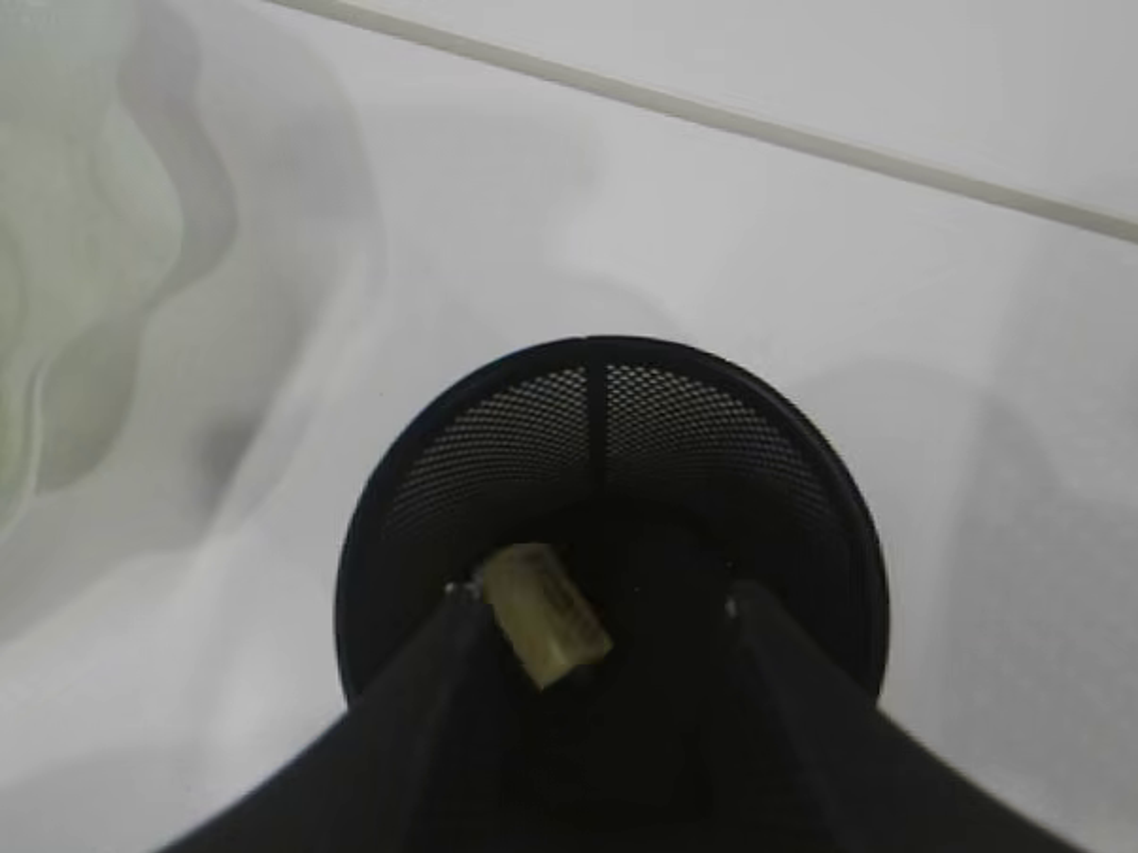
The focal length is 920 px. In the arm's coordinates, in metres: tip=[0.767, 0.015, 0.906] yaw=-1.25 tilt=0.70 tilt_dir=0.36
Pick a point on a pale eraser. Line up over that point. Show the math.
Pale eraser: pixel (546, 610)
Where the gripper would land: (606, 639)
Gap right in the image ≈ -0.015 m
Gap up in the image ≈ 0.007 m
Image right, in the arm's axes = (cos(yaw), sin(yaw)) = (cos(-1.25), sin(-1.25)) = (0.315, -0.949)
Image up, in the arm's axes = (-sin(yaw), cos(yaw)) = (0.949, 0.315)
Move = gap right · image right + gap up · image up = -0.015 · (0.315, -0.949) + 0.007 · (0.949, 0.315) = (0.002, 0.016) m
Target = tip + move = (0.767, 0.015) + (0.002, 0.016) = (0.769, 0.031) m
Length of the move = √(0.002² + 0.016²) = 0.016 m
Lined up to begin with (within 0.02 m)? 0.016 < 0.02, so yes
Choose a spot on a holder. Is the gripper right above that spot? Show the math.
Holder: pixel (604, 367)
Where the gripper would land: (606, 639)
Gap right in the image ≈ 0.001 m
Gap up in the image ≈ 0.043 m
Image right, in the arm's axes = (cos(yaw), sin(yaw)) = (cos(-1.25), sin(-1.25)) = (0.315, -0.949)
Image up, in the arm's axes = (-sin(yaw), cos(yaw)) = (0.949, 0.315)
Move = gap right · image right + gap up · image up = 0.001 · (0.315, -0.949) + 0.043 · (0.949, 0.315) = (0.041, 0.013) m
Target = tip + move = (0.767, 0.015) + (0.041, 0.013) = (0.808, 0.028) m
Length of the move = √(0.041² + 0.013²) = 0.043 m
Lined up (within 0.02 m)? 0.043 ≥ 0.02, so no
